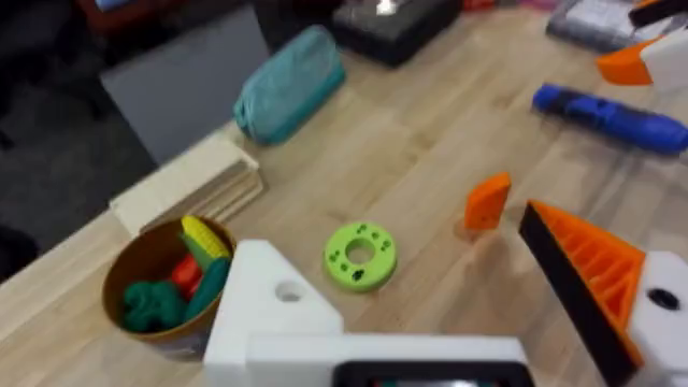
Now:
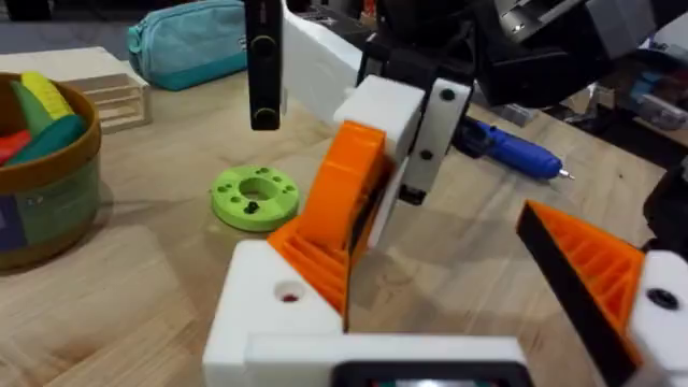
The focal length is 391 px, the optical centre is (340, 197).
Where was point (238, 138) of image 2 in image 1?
[339, 183]
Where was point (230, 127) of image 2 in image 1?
[331, 173]
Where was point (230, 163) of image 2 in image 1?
[336, 219]
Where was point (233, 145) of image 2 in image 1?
[336, 195]
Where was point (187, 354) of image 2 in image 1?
out of view
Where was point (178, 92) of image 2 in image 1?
[283, 144]
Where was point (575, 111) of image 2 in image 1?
out of view
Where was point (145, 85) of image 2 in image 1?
[258, 167]
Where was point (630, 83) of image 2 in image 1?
out of view
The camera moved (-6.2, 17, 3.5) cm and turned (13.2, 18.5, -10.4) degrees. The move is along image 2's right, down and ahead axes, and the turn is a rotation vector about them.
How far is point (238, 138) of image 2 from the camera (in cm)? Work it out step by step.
Match in image 1: (339, 183)
Lens distortion: small
Without the rotation = (339, 183) rotated by (-13.2, -18.5, 10.4) degrees = (201, 264)
Disparity in y = 264 - 138 = 126 px
Pixels from centre = 264 - 197 = 67 px
Depth = (focal length * move down - pixels from centre * move ahead) / disparity = (391 * 17 - 67 * 3.5) / 126 = (6647 - 234.5) / 126 = 6412.5 / 126 = 50.9 cm
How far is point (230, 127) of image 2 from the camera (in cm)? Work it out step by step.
Match in image 1: (331, 173)
Lens distortion: small
Without the rotation = (331, 173) rotated by (-13.2, -18.5, 10.4) degrees = (195, 252)
Disparity in y = 252 - 127 = 125 px
Pixels from centre = 252 - 197 = 55 px
Depth = (focal length * move down - pixels from centre * move ahead) / disparity = (391 * 17 - 55 * 3.5) / 125 = (6647 - 192.5) / 125 = 6454.5 / 125 = 51.6 cm
